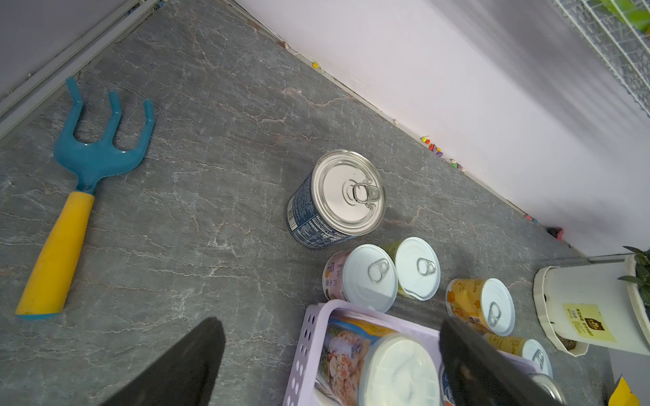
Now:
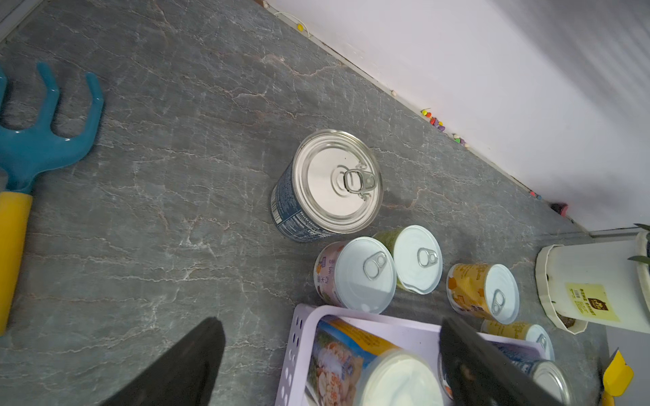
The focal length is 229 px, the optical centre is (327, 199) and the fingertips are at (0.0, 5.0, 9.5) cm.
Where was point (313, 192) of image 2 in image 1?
[327, 200]
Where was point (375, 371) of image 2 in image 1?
[381, 346]
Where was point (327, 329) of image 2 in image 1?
[337, 323]
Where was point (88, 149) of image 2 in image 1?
[139, 160]
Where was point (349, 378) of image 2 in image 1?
[358, 355]
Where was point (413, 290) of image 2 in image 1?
[413, 296]
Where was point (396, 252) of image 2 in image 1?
[397, 261]
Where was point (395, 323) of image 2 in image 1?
[398, 323]
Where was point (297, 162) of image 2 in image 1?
[315, 174]
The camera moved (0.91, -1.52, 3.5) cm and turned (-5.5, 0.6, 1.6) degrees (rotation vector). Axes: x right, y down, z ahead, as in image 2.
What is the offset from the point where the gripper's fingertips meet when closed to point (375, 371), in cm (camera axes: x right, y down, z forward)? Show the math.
In image 1: (381, 346)
Lens distortion: small
Corrected for the turn = (381, 346) rotated by (5.5, -0.6, -1.6) degrees = (379, 315)
Parallax in y = 315 - 371 = -56 px
Pixels from centre = 315 - 199 = 116 px
Depth = (focal length · move down - pixels from centre · move ahead) / parallax = (229 · (-1.52) - 116 · 3.5) / (-56) = (-348.08 - 406) / (-56) = -754.08 / (-56) = 13.5 cm
Right of the camera ≈ 2.8 cm
Down from the camera ≈ 9.5 cm
Offset = (right, down, depth) - fingertips = (2.8, 9.5, 13.5) - (0.0, 5.0, 9.5) = (2.8, 4.5, 4.0) cm
Is that point where the fingertips would close? no
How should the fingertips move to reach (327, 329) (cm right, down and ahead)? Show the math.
In image 1: (337, 323)
Lens distortion: small
Corrected for the turn = (337, 323) rotated by (5.5, -0.6, -1.6) degrees = (337, 296)
Parallax in y = 296 - 329 = -33 px
Pixels from centre = 296 - 199 = 97 px
Depth = (focal length · move down - pixels from centre · move ahead) / parallax = (229 · (-1.52) - 97 · 3.5) / (-33) = (-348.08 - 339.5) / (-33) = -687.58 / (-33) = 20.8 cm
Right of the camera ≈ -0.1 cm
Down from the camera ≈ 11.0 cm
Offset = (right, down, depth) - fingertips = (-0.1, 11.0, 20.8) - (0.0, 5.0, 9.5) = (-0.1, 6.0, 11.3) cm
Is that point where the fingertips would close? no
